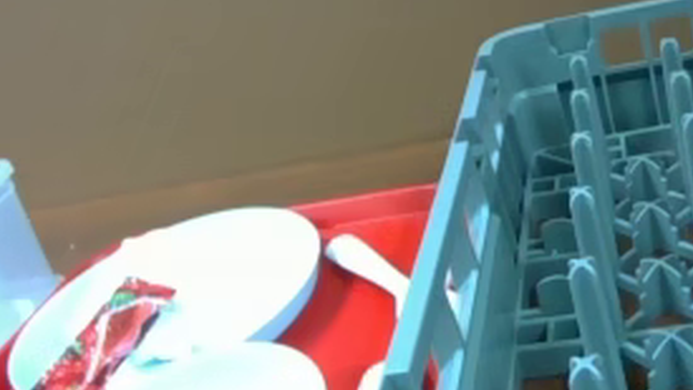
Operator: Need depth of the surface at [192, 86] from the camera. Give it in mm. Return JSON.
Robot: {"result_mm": 700}
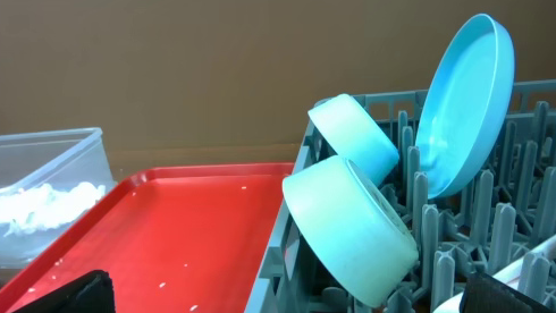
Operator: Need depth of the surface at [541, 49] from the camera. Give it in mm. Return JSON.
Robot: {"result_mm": 515}
